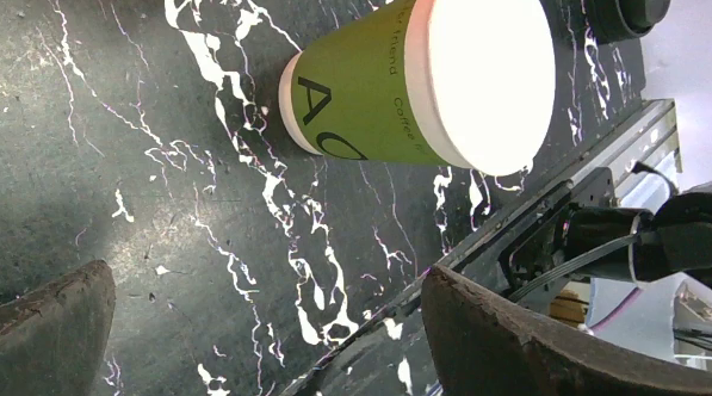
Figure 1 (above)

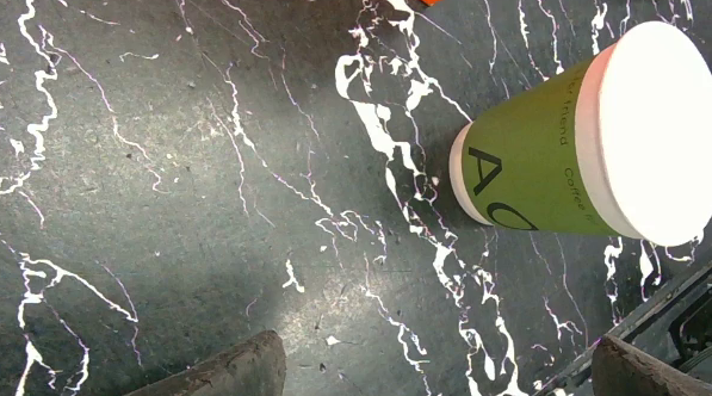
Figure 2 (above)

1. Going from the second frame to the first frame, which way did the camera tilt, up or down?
Down
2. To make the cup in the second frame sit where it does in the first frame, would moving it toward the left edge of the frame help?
Yes
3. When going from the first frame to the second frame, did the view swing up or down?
Up
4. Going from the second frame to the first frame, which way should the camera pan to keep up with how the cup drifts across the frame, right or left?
Left
